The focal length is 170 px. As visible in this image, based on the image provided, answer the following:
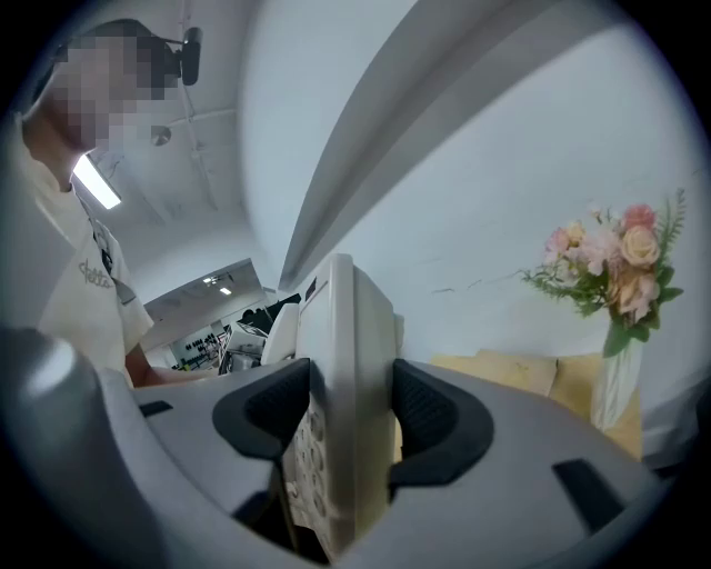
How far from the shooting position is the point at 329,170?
1.581ft

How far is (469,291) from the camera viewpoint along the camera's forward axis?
0.401 metres

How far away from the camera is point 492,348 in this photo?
15.18 inches

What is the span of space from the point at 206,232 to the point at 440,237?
10.288 feet

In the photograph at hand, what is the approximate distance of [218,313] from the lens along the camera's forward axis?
17.882ft

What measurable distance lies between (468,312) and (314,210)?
713 millimetres

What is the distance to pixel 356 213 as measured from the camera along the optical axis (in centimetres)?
64.2

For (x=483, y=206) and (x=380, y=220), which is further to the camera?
(x=380, y=220)

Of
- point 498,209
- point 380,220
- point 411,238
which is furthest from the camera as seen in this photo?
point 380,220

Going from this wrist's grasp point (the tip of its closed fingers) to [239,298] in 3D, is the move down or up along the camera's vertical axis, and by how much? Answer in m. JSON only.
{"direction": "down", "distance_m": 0.632}

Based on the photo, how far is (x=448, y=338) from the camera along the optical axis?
0.512m

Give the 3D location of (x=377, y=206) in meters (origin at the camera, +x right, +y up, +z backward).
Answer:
(0.077, 0.256, -0.540)

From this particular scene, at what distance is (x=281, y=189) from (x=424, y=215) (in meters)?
0.685

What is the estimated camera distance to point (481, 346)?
416 mm

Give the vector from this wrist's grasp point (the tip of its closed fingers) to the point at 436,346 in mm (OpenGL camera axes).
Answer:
(313, -190, -465)

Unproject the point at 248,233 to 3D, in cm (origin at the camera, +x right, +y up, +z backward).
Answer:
(-177.6, 79.5, -248.2)

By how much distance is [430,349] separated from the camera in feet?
1.978

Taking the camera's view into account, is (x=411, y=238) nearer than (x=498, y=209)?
No

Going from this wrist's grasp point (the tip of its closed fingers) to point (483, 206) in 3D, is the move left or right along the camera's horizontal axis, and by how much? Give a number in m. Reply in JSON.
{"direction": "right", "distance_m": 0.286}

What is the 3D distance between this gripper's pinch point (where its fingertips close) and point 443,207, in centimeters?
42.0

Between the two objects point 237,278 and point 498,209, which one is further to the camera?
point 237,278

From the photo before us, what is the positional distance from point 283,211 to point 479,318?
97.2 centimetres

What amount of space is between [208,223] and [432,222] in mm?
3167

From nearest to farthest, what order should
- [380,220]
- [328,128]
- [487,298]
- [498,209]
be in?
[498,209]
[328,128]
[487,298]
[380,220]

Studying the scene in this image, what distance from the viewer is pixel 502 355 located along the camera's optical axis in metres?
0.339

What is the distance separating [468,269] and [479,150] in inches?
10.95

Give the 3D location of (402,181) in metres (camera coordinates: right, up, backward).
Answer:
(0.135, 0.281, -0.423)
